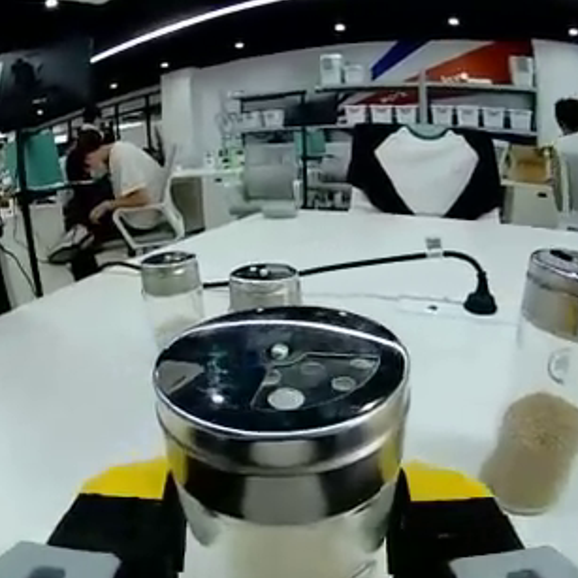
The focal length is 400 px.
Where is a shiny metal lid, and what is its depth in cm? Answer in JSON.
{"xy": [166, 272], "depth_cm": 27.0}
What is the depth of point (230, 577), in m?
0.081
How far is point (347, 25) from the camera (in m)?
4.320
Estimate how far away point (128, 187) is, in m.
1.958
